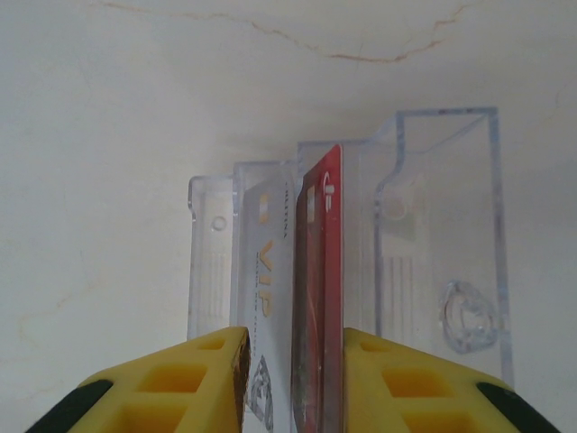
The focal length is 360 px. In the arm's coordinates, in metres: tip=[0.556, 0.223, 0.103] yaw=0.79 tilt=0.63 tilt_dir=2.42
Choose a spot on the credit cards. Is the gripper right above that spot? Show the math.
Credit cards: at (320, 271)
Where the gripper would land: (298, 310)
Gap right in the image ~ 0.008 m
Gap up in the image ~ 0.019 m
Image right, in the arm's axes = (cos(yaw), sin(yaw)) = (cos(0.79), sin(0.79)) = (0.704, 0.710)
Image up, in the arm's axes = (-sin(yaw), cos(yaw)) = (-0.710, 0.704)
Move = gap right * image right + gap up * image up = 0.008 * (0.704, 0.710) + 0.019 * (-0.710, 0.704) = (-0.008, 0.019) m
New position = tip + move = (0.556, 0.223) + (-0.008, 0.019) = (0.548, 0.242) m
Length of the move = sqrt((-0.008)**2 + 0.019**2) = 0.021 m
Lined up (within 0.02 m)? 0.021 >= 0.02, so no
